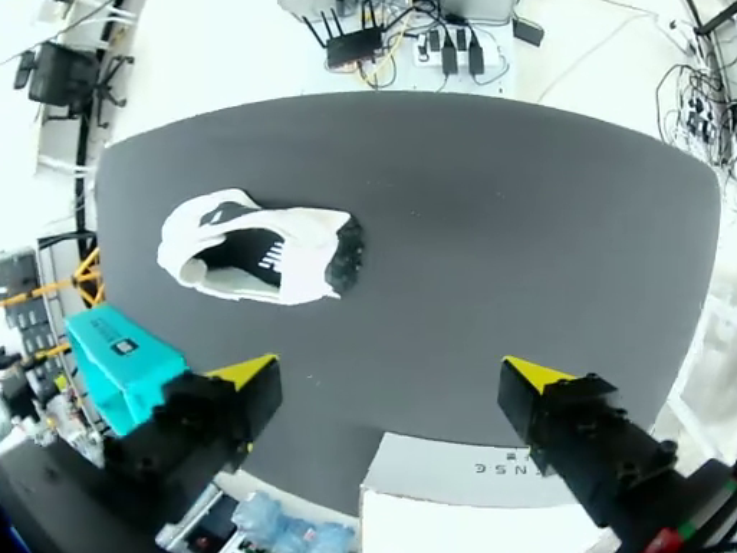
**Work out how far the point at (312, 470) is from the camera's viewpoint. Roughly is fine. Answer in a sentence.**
That's 455 millimetres.

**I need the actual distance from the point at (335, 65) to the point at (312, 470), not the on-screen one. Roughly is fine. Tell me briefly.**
Estimated: 1127 millimetres.

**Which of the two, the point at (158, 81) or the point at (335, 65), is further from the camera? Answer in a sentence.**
The point at (158, 81) is further.

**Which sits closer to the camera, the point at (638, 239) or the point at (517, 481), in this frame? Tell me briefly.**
The point at (638, 239), by the look of it.

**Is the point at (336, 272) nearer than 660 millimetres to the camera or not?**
Yes

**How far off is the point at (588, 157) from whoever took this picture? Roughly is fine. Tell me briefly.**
About 224 millimetres from the camera.

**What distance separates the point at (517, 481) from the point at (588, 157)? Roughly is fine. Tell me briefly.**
370 millimetres or so.

